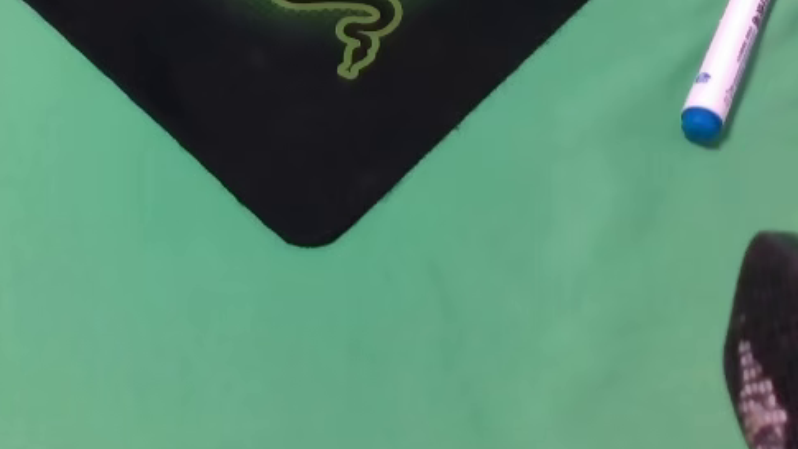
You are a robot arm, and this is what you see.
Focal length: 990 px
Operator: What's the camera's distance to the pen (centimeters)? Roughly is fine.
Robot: 43 centimeters
